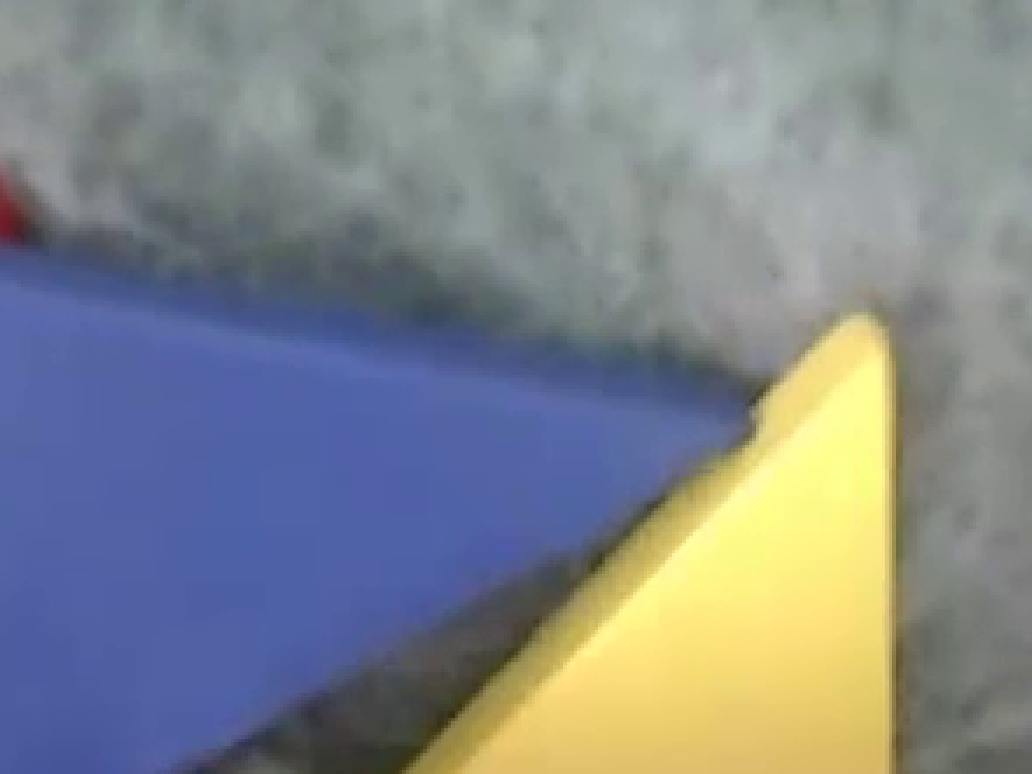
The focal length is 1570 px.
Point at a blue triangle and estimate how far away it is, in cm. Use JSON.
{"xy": [194, 495], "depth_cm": 9.3}
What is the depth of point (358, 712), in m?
0.112
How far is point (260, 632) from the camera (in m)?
0.098
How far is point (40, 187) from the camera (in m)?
0.096
